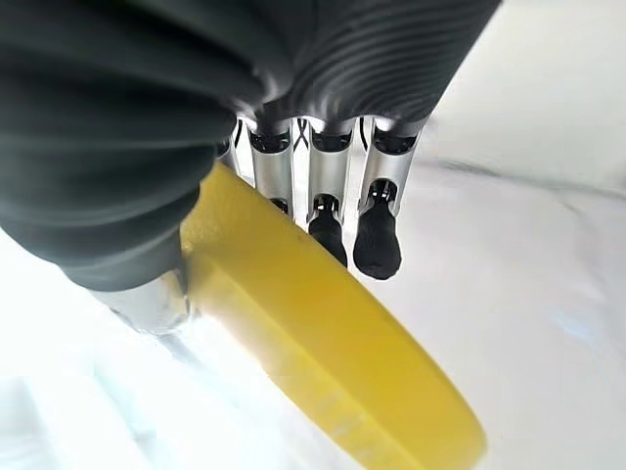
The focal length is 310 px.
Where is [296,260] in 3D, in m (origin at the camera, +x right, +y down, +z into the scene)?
(0.000, 0.003, 0.091)

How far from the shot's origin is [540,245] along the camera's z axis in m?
0.648

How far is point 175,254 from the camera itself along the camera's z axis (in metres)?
0.075

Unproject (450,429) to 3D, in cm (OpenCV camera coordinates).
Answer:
(4.7, 5.5, 9.6)

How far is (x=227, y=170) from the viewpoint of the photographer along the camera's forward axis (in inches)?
3.79

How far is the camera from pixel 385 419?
0.092 meters

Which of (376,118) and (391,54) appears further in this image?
(376,118)

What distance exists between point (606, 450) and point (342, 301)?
0.842m

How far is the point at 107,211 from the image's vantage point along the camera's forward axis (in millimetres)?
49

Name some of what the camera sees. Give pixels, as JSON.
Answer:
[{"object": "plate", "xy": [323, 344]}]

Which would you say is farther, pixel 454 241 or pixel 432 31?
pixel 454 241

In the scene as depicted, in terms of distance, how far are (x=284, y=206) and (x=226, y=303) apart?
81 millimetres

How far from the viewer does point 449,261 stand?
29.73 inches

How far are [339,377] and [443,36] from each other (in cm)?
8.6

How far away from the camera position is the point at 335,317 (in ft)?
0.300

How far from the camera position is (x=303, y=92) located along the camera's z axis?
72 mm

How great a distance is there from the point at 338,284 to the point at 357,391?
0.104 feet
